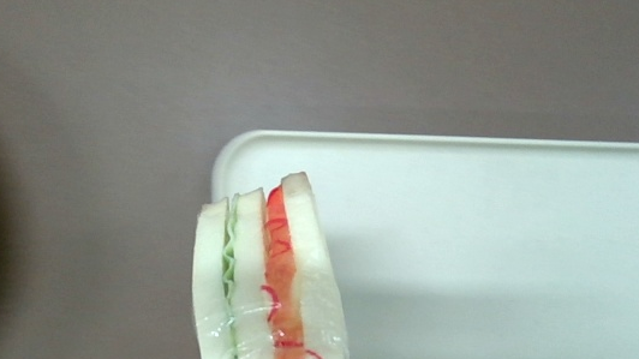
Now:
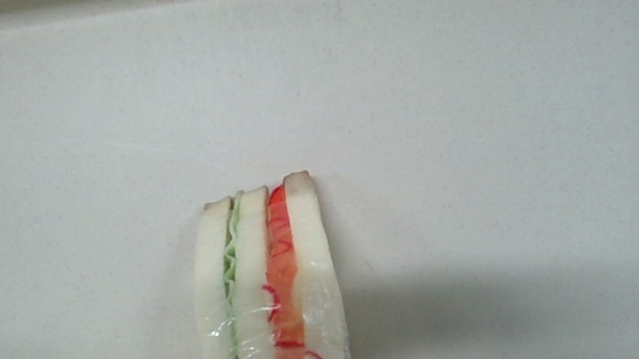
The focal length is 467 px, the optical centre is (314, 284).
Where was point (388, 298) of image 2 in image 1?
[542, 344]
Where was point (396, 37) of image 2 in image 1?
[583, 195]
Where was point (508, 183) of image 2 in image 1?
[628, 289]
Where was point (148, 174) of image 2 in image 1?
[418, 247]
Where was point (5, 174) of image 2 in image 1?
[332, 232]
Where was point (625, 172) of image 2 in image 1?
out of view
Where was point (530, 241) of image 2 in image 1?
[632, 325]
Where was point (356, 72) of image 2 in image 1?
[554, 211]
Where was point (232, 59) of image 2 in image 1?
[485, 190]
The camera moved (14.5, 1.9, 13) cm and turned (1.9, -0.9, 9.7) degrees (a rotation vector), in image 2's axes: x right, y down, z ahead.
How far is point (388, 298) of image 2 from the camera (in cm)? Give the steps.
Match in image 1: (542, 344)
Lens distortion: small
Without the rotation = (542, 344) rotated by (-1.9, 0.9, -9.7) degrees = (560, 320)
Shift in x = 560 − 388 = 172 px
Pixels from centre = 560 − 314 = 246 px
Depth = (focal length × move right − pixels from centre × move ahead) ÷ shift = (467 × 14.5 − 246 × 13) ÷ 172 = (6771.5 − 3198) ÷ 172 = 3573.5 ÷ 172 = 20.8 cm
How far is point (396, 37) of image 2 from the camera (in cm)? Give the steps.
Match in image 1: (583, 195)
Lens distortion: small
Without the rotation = (583, 195) rotated by (-1.9, 0.9, -9.7) degrees = (573, 166)
Shift in x = 573 − 396 = 177 px
Pixels from centre = 573 − 314 = 259 px
Depth = (focal length × move right − pixels from centre × move ahead) ÷ shift = (467 × 14.5 − 259 × 13) ÷ 177 = (6771.5 − 3367) ÷ 177 = 3404.5 ÷ 177 = 19.2 cm
